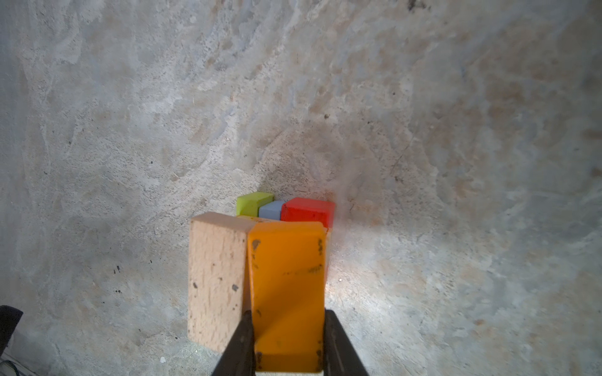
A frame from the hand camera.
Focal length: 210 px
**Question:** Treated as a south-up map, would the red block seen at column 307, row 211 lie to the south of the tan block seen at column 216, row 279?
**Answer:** yes

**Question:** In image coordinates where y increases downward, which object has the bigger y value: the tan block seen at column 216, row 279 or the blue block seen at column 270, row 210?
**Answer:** the tan block

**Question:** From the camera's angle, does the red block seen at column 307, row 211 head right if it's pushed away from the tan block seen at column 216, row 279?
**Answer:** yes

